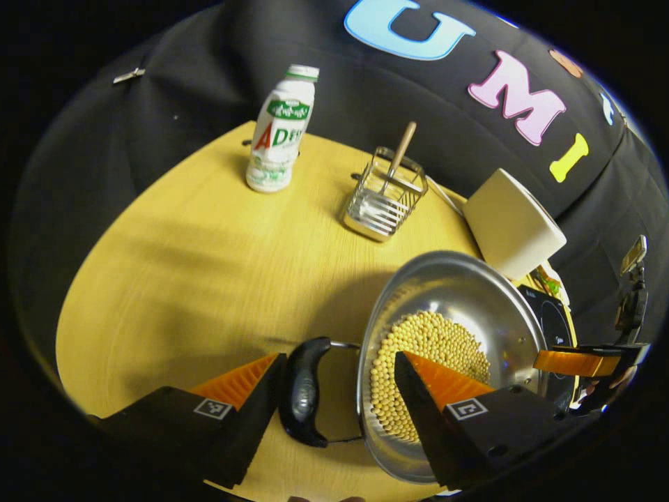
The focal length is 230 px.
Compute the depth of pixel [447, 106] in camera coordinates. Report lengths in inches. 17.0 inches
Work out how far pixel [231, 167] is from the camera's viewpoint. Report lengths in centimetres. 29.5 centimetres
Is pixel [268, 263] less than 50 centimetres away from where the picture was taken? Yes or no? yes
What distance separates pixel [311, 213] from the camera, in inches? 11.3 inches
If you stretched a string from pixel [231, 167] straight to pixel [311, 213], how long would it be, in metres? 0.155 metres
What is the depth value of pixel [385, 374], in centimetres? 17.0 centimetres
